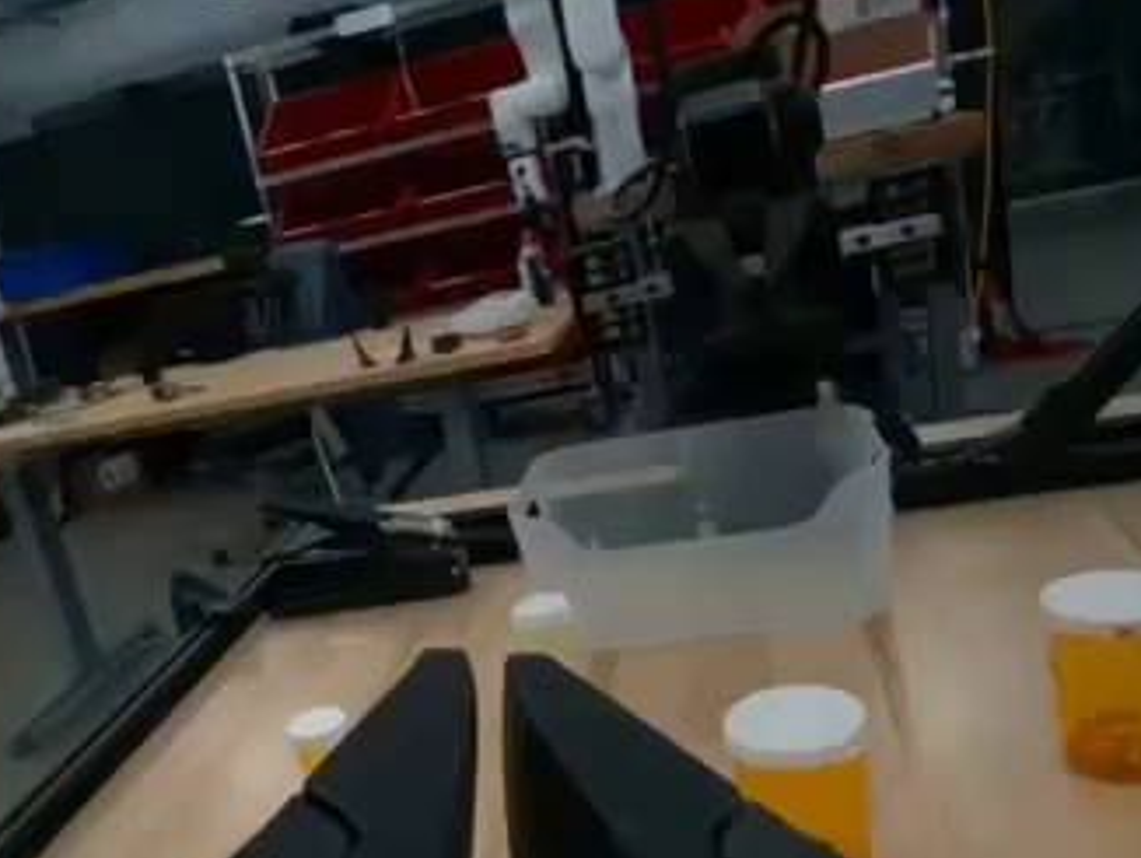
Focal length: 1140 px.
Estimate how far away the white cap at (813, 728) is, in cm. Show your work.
Actual size ≈ 4.4 cm
Endpoints: (726, 728), (866, 728)
Apparent size = 866 − 726 = 140 px
Depth = focal length × actual size ÷ apparent size = 1140 × 4.4 ÷ 140 = 35.8 cm
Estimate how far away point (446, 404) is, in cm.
252.2
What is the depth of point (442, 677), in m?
0.098
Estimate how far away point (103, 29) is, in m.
4.876
